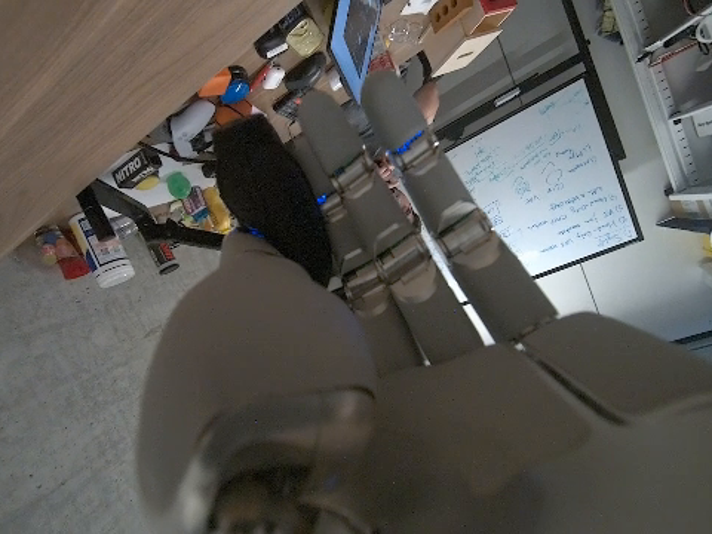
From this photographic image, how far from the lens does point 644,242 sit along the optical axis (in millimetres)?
1918

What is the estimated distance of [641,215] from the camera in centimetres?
188.3

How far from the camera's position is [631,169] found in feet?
5.994

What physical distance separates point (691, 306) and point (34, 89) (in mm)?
2685

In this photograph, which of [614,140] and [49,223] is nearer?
[49,223]

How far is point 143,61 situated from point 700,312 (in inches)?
103.27

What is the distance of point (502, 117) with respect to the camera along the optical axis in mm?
1756

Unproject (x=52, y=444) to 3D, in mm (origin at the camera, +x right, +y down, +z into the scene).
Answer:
(-856, 459, 839)

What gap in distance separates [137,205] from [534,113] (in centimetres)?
178.0

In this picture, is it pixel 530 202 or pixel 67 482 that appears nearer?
pixel 67 482

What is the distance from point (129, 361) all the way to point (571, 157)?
211.5cm

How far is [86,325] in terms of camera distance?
1.040m

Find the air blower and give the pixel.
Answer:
(275, 193)

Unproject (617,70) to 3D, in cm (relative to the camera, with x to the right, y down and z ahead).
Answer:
(121.9, -84.4, 169.4)

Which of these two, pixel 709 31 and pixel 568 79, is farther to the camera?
pixel 568 79

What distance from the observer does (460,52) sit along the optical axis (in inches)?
38.39

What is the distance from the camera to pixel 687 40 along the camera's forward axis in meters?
1.499

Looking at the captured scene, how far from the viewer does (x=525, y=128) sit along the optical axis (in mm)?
1739
